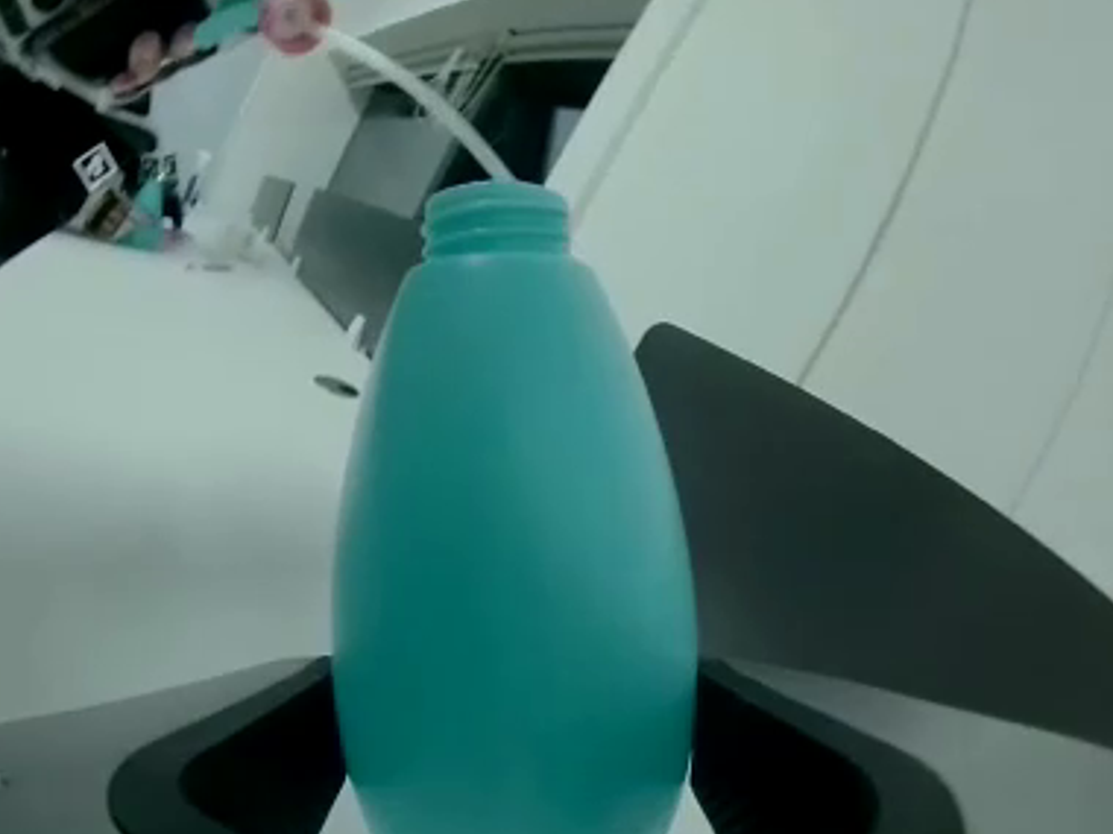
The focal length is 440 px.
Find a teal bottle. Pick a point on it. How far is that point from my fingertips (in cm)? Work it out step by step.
Where the fingertips would meet: pixel (488, 635), depth ≈ 10.7 cm
Teal bottle: pixel (511, 572), depth ≈ 7.2 cm
Ahead = object depth − fingertip depth = 7.2 − 10.7 = -3.5 cm
Right of the fingertips ≈ 0.6 cm
Down from the fingertips ≈ -2.9 cm
Straight-line distance = √(ahead² + right² + down²) = √((-3.5)² + 0.6² + (-2.9)²) = 4.6 cm
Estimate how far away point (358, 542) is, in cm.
8.3
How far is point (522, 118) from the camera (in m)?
1.330
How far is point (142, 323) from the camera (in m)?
0.445
